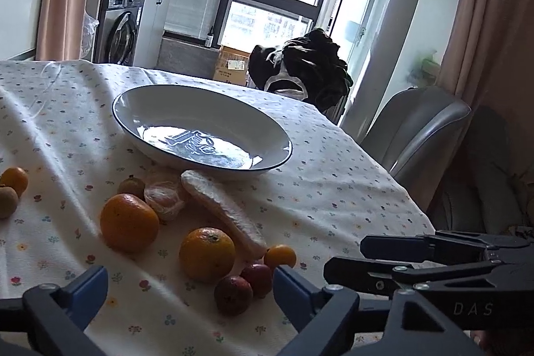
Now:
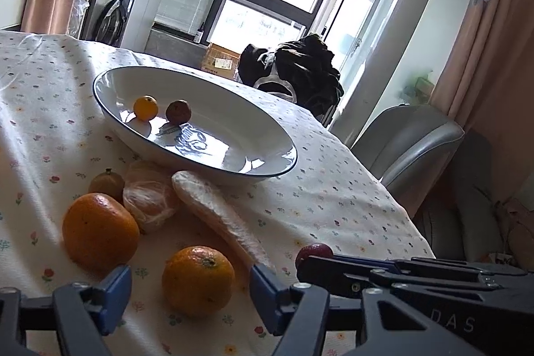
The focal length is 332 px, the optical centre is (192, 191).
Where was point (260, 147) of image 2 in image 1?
[260, 145]
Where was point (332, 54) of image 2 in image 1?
[337, 46]
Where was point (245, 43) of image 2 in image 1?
[253, 43]
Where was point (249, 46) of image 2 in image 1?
[257, 47]
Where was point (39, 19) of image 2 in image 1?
[52, 42]
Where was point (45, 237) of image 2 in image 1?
[86, 231]
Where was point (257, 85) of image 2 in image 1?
[268, 84]
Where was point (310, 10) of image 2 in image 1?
[315, 2]
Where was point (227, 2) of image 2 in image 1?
[233, 4]
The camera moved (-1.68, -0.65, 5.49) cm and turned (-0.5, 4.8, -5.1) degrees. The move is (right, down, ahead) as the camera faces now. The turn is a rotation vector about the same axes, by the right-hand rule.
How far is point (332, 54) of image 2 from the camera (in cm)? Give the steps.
Match in image 1: (337, 46)
Lens distortion: too large to triangulate
Estimated depth ≈ 120.4 cm
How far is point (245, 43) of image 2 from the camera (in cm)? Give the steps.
Match in image 1: (253, 43)
Lens distortion: too large to triangulate
Estimated depth ≈ 270.2 cm
